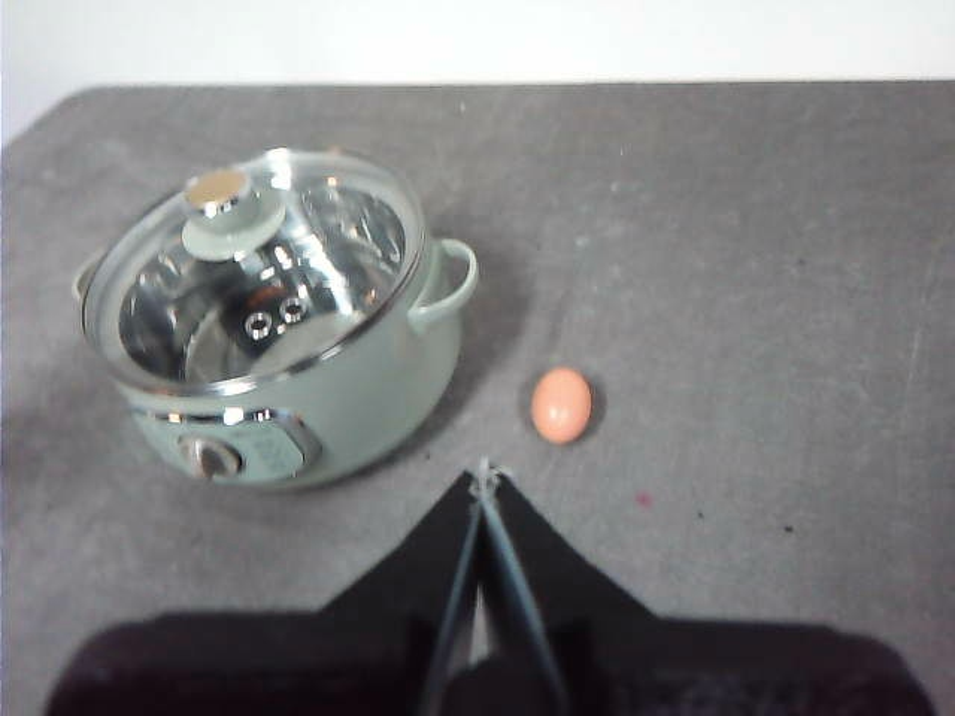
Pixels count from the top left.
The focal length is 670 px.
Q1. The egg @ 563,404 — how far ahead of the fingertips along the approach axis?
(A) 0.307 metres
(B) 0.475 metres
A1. (A) 0.307 metres

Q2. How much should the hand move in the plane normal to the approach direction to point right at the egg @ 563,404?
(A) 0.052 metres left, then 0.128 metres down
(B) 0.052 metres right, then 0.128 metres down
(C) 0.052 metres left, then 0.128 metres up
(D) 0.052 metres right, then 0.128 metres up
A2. (B) 0.052 metres right, then 0.128 metres down

